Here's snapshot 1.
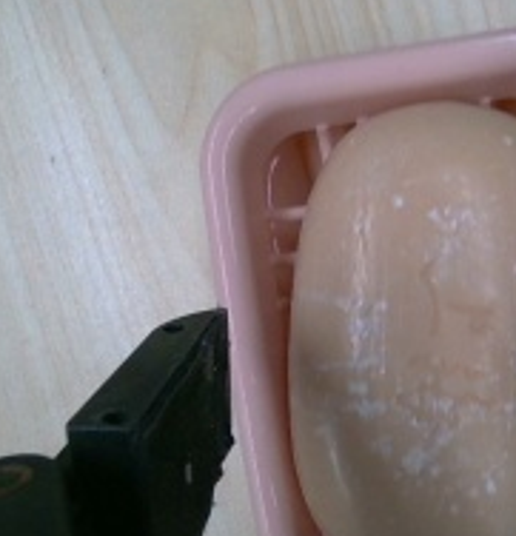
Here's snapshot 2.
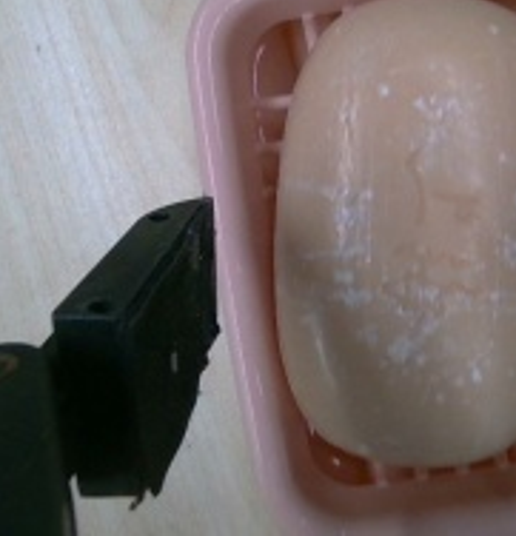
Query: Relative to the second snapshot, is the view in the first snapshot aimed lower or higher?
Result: Higher
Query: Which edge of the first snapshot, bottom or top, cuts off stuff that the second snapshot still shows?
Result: Bottom
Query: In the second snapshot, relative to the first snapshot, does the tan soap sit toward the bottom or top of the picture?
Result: Top
